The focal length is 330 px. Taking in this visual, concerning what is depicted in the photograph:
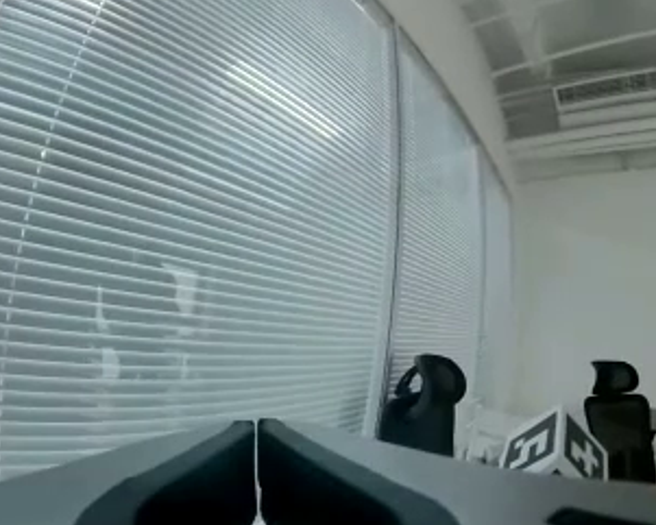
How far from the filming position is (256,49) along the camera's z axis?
0.643m

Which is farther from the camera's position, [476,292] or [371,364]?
[476,292]

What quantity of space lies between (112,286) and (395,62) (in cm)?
122.2

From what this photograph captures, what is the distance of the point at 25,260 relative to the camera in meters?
0.318

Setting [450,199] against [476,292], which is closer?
[450,199]

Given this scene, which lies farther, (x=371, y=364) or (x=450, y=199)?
(x=450, y=199)

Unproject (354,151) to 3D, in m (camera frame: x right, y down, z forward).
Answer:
(0.077, -0.307, 0.898)

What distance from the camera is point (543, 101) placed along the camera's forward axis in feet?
9.402

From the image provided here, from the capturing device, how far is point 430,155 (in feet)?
4.330

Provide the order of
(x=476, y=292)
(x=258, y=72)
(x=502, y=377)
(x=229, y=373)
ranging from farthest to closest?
1. (x=502, y=377)
2. (x=476, y=292)
3. (x=258, y=72)
4. (x=229, y=373)

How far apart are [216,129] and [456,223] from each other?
1.263m

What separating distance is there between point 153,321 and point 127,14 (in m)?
0.538

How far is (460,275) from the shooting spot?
5.115ft

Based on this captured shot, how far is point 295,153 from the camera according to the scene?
2.364 feet

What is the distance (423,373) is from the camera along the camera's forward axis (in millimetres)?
854

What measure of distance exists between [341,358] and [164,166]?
616 mm

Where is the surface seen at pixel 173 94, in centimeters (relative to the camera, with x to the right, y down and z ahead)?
(-25.8, -29.8, 49.4)

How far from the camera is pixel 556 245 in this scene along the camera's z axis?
115.29 inches

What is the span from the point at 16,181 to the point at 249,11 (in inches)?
24.26

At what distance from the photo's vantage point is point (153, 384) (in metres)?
0.455

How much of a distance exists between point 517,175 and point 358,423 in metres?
3.242

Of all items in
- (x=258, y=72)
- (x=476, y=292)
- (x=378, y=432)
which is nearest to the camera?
(x=258, y=72)

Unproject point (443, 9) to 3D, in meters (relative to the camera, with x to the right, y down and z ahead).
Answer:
(0.799, -1.598, 1.822)
